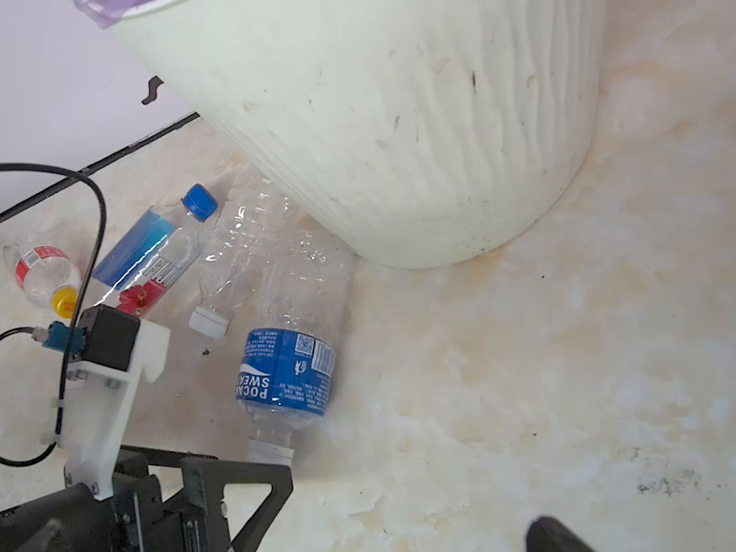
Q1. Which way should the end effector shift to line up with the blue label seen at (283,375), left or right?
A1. left

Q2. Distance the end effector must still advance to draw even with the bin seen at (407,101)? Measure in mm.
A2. 145 millimeters

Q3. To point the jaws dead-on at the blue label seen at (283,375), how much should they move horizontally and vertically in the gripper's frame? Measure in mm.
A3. 12 millimeters left, then 97 millimeters down

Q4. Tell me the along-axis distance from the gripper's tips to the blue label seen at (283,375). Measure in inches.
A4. 7.3 inches

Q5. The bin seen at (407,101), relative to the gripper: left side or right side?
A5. right

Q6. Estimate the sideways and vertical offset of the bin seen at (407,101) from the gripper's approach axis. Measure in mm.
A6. 44 millimeters right, then 65 millimeters up

